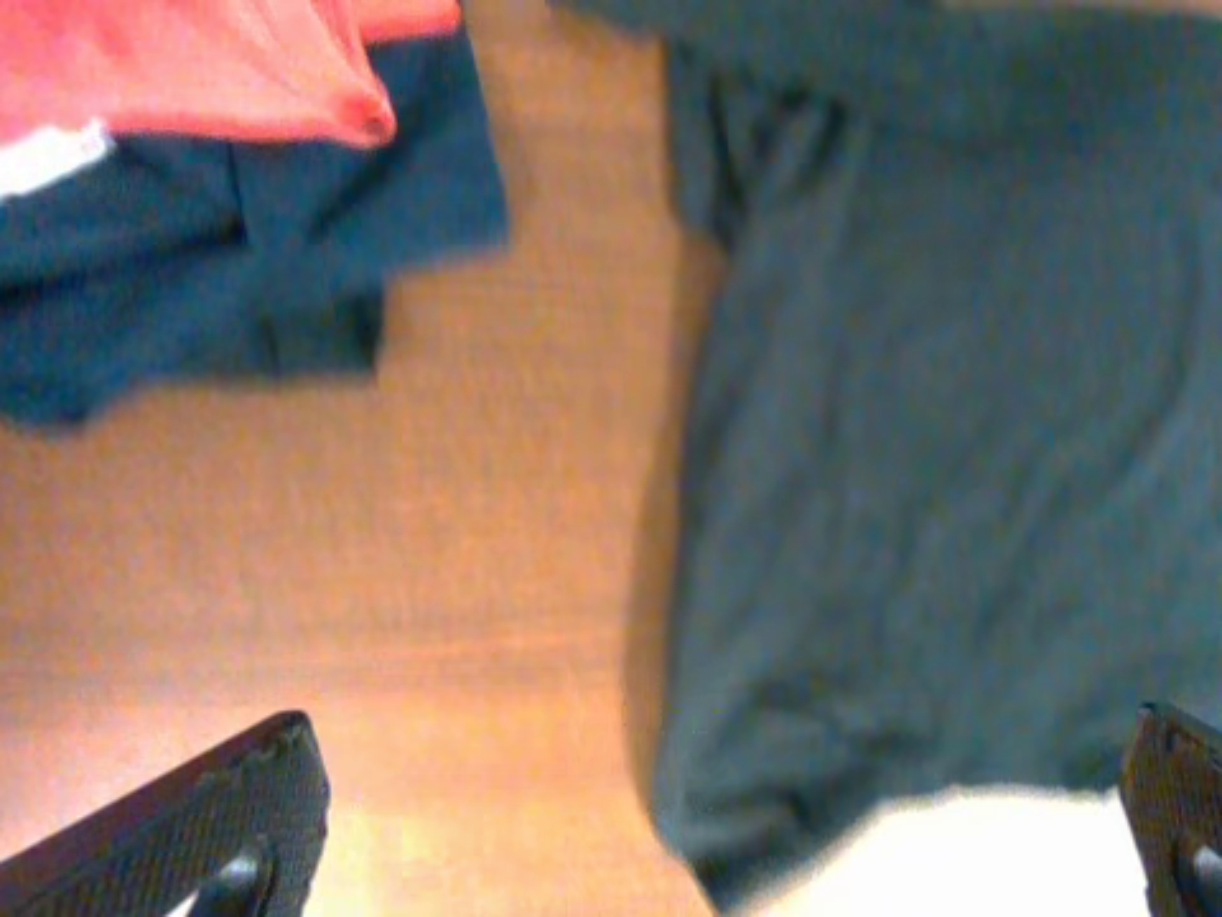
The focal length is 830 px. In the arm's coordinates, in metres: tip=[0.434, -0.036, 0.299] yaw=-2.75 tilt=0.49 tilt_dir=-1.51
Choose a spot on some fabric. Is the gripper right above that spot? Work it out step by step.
Fabric: at (215, 67)
Spot straight below the gripper: (618, 533)
Error right in the image ≈ -0.138 m
Error up in the image ≈ 0.162 m
Image right, in the arm's axes = (cos(yaw), sin(yaw)) = (cos(-2.75), sin(-2.75)) = (-0.924, -0.382)
Image up, in the arm's axes = (-sin(yaw), cos(yaw)) = (0.382, -0.924)
Move = error right · image right + error up · image up = -0.138 · (-0.924, -0.382) + 0.162 · (0.382, -0.924) = (0.189, -0.097) m
Goal = tip + move = (0.434, -0.036) + (0.189, -0.097) = (0.623, -0.133) m
Distance to move = √(0.189² + (-0.097)²) = 0.212 m
Lined up (within 0.02 m)? 0.212 ≥ 0.02, so no
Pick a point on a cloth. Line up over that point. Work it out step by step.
Cloth: at (199, 263)
Spot straight below the gripper: (618, 533)
Error right in the image ≈ -0.159 m
Error up in the image ≈ 0.107 m
Image right, in the arm's axes = (cos(yaw), sin(yaw)) = (cos(-2.75), sin(-2.75)) = (-0.924, -0.382)
Image up, in the arm's axes = (-sin(yaw), cos(yaw)) = (0.382, -0.924)
Move = error right · image right + error up · image up = -0.159 · (-0.924, -0.382) + 0.107 · (0.382, -0.924) = (0.188, -0.038) m
Goal = tip + move = (0.434, -0.036) + (0.188, -0.038) = (0.622, -0.074) m
Distance to move = √(0.188² + (-0.038)²) = 0.192 m
Already lined up (within 0.02 m)? 0.192 ≥ 0.02, so no
